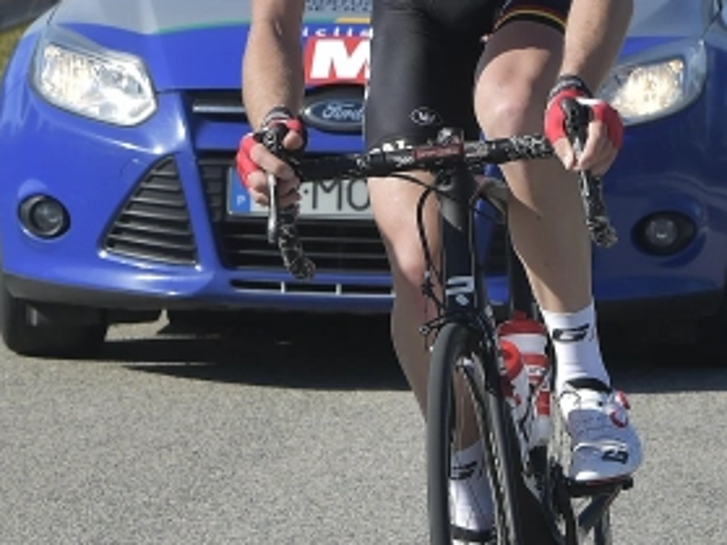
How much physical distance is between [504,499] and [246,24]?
6.78 meters

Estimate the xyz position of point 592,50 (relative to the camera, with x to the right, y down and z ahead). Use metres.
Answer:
(0.38, -0.37, 9.36)

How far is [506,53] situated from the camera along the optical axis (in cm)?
1006

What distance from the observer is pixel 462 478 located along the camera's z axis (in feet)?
30.1

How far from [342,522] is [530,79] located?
301 centimetres

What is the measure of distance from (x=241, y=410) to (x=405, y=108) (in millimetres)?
4976

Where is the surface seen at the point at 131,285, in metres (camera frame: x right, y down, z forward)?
(-0.64, 0.04, 15.48)

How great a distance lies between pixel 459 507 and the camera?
9.15 meters

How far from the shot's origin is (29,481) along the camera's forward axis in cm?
1349

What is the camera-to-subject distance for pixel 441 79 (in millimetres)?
10355

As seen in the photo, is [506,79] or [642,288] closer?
[506,79]

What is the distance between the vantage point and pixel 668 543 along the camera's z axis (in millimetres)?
12414

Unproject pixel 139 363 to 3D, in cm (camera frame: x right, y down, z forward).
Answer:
(-65, 27, 1633)

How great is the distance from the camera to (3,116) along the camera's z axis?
638 inches

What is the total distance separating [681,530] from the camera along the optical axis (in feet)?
41.5

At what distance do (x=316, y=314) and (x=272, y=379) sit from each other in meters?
0.32

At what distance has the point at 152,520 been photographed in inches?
502

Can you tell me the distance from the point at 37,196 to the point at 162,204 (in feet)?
1.75

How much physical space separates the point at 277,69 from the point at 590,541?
111 cm
